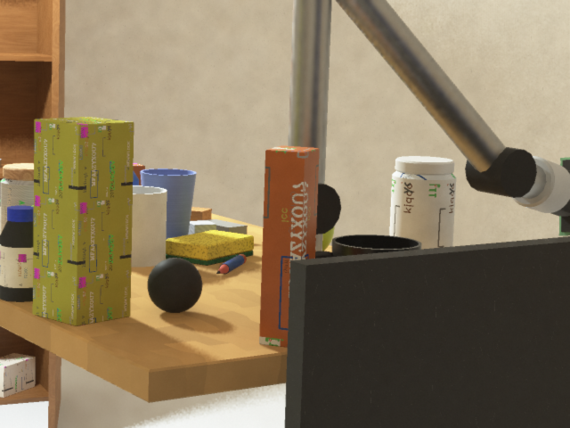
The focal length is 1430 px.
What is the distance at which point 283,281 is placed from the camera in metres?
1.337

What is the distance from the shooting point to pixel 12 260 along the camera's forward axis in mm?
1495

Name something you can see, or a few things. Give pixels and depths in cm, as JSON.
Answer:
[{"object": "sponge", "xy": [209, 247], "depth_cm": 174.2}, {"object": "bottle", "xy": [17, 255], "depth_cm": 149.4}]

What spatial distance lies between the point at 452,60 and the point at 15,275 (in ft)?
9.732

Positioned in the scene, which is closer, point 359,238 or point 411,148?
point 359,238

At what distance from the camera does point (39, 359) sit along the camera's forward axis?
11.390ft

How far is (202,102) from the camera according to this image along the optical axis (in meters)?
3.998

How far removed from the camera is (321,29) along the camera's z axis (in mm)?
1467

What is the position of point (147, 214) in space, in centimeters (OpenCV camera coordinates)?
(-16.5, 0.1, 171.4)

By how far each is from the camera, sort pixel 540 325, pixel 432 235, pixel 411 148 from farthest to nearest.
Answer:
pixel 411 148, pixel 432 235, pixel 540 325

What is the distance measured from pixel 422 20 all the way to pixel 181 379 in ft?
10.191

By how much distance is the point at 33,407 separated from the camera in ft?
10.859

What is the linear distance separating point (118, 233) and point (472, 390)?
1.470 feet

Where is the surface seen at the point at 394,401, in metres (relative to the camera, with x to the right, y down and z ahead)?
(0.083, 0.142, 1.084)

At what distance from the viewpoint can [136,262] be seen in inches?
67.67

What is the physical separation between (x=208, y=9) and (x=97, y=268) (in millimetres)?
2629

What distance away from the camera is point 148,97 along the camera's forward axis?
12.895 ft

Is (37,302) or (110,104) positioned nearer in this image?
(37,302)
